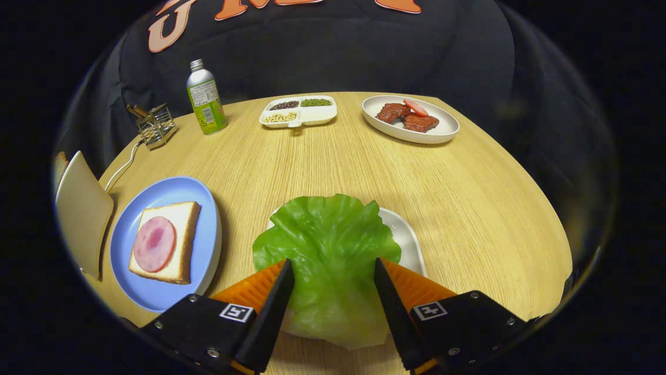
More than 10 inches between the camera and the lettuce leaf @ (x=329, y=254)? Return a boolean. false
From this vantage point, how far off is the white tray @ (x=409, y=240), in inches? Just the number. 6.4
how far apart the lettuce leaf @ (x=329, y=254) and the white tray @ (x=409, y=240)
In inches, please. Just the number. 3.0
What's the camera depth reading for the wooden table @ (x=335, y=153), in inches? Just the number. 11.5
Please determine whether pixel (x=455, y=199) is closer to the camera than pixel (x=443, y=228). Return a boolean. false
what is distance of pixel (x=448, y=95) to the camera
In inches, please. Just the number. 21.3
